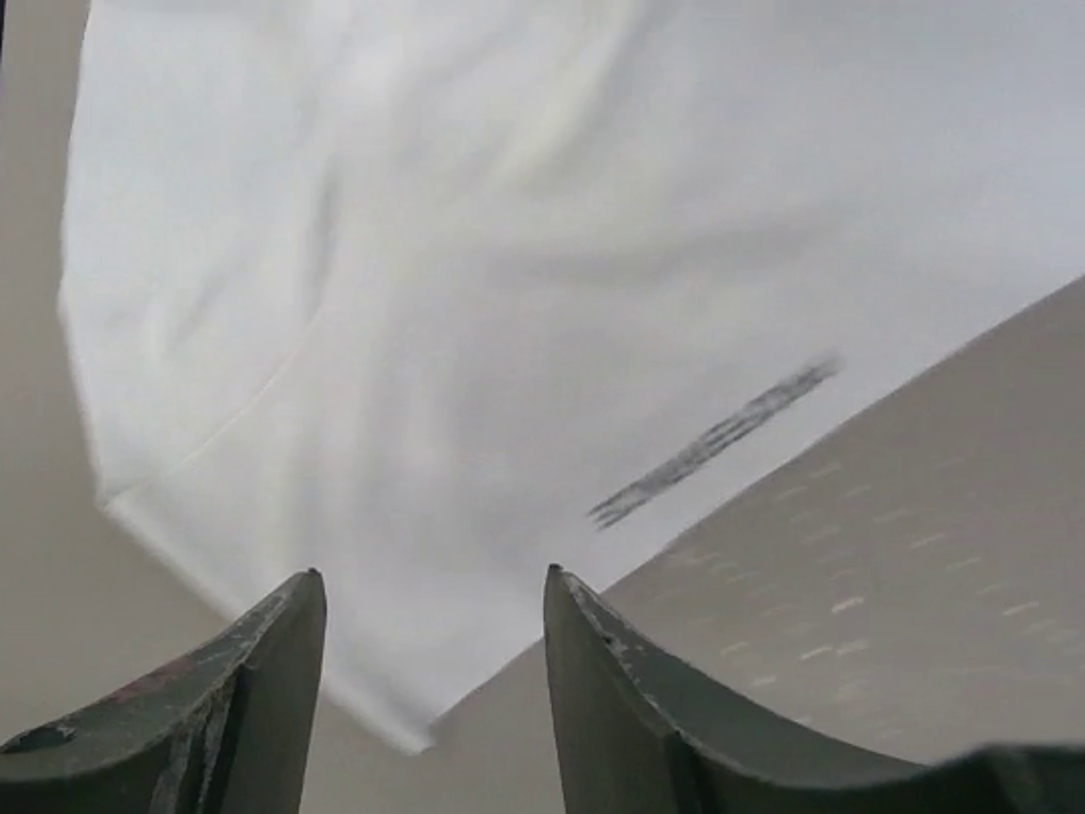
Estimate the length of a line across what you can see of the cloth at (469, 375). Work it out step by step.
Real size ≈ 23.8 cm
Opposite edges: (75, 375), (915, 375)
Size in the image = 915 - 75 = 840 px
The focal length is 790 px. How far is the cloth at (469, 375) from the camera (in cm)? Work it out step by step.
Distance from the camera = focal length * real size / size in the image = 790 * 23.8 / 840 = 22.4 cm
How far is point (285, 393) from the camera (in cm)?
21.9
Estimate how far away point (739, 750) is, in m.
0.071
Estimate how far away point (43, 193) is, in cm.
20.1
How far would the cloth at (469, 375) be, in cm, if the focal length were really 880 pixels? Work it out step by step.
Distance from the camera = focal length * real size / size in the image = 880 * 23.8 / 840 = 24.9 cm
